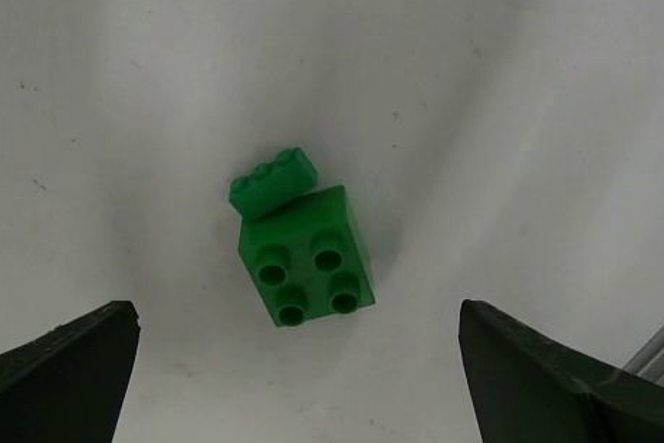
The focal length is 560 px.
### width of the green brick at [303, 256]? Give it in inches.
1.2in

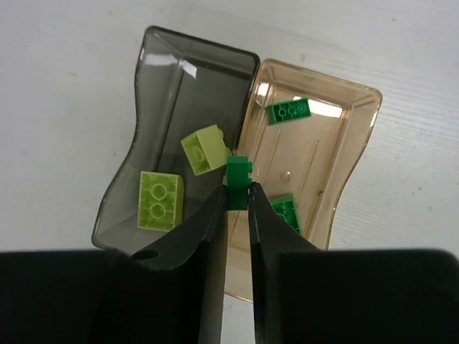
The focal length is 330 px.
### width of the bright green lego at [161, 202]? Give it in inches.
1.4in

